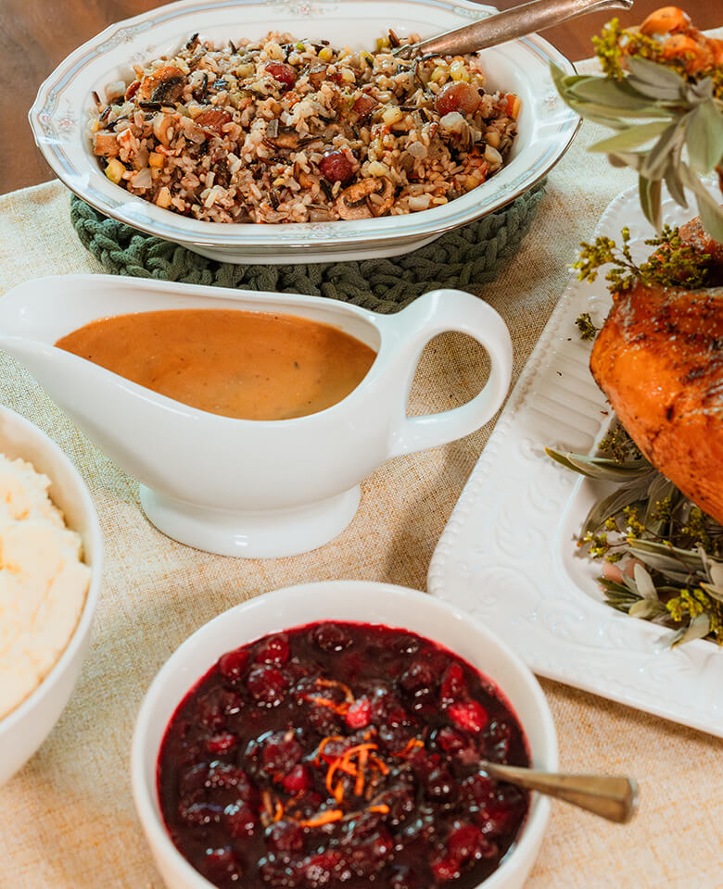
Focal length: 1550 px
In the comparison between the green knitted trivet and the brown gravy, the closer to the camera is the brown gravy.
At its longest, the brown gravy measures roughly 13.1 centimetres.
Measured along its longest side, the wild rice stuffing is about 21.2 centimetres.
